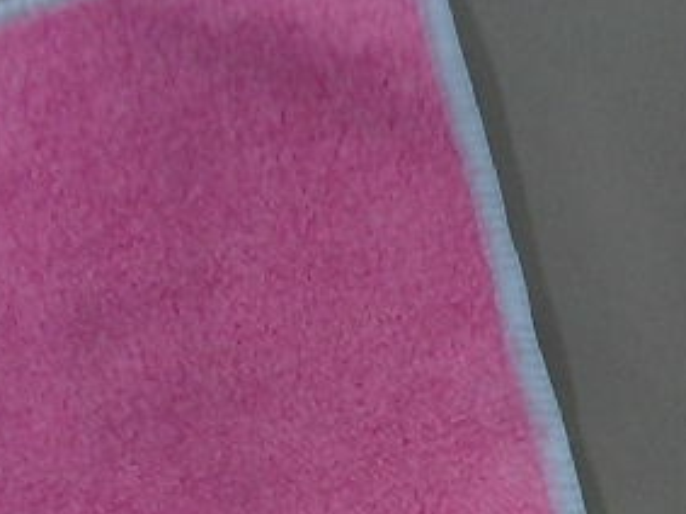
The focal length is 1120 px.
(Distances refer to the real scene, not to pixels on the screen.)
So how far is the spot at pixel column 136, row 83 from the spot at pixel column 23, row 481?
98 millimetres
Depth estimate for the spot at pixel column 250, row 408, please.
250 millimetres
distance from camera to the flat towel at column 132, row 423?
261 millimetres
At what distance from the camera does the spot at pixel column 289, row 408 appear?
246 millimetres
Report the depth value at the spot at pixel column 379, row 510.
238 millimetres
